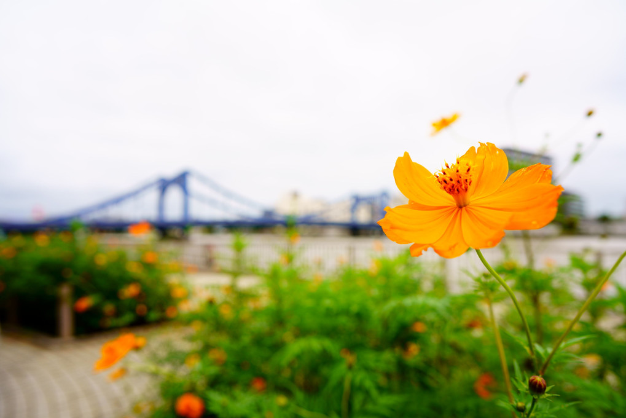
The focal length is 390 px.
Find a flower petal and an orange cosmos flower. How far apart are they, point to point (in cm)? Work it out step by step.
Flower petal: pixel (525, 205), depth: about 11.3 cm
Orange cosmos flower: pixel (468, 202), depth: about 12.8 cm
Gap in the image plane: about 1.0 cm
Depth gap = 12.8 - 11.3 = 1.5 cm
Total distance = sqrt(gap in the image plane^2 + depth gap^2) = sqrt(1.0^2 + 1.5^2) = 1.8 cm
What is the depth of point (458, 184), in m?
0.131
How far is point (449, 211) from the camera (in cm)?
13.3
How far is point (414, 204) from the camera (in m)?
0.129
